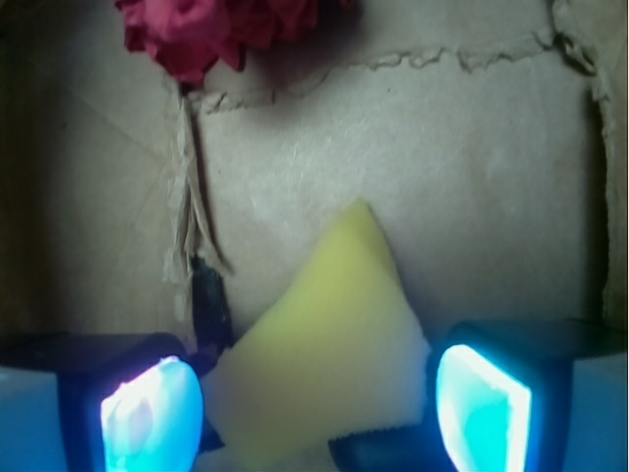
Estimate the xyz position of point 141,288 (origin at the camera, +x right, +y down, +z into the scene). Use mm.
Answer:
(-52, 16, 105)

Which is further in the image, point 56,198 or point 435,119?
point 56,198

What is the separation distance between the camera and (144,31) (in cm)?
7.3

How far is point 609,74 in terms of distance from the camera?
0.235 feet

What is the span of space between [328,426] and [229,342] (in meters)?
0.04

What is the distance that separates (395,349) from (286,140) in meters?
0.06

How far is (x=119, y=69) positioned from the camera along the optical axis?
0.10m

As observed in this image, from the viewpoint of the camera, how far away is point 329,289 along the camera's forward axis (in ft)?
0.26

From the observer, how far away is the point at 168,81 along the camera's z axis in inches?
3.66

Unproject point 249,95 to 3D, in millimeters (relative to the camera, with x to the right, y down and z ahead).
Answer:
(-15, -42, 93)

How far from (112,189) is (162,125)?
2.8 cm

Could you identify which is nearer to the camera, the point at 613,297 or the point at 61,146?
the point at 613,297

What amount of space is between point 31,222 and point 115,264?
1.63 inches

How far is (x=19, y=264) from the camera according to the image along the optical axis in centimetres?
11.7

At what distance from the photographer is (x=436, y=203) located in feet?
0.28

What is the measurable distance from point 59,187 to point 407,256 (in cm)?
12.0

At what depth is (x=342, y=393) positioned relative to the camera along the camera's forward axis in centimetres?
7.8

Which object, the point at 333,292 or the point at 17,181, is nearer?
the point at 333,292

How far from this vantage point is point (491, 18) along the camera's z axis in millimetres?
79

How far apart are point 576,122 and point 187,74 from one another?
0.341 ft

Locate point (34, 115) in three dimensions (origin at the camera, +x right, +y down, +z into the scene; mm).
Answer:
(-98, -46, 111)
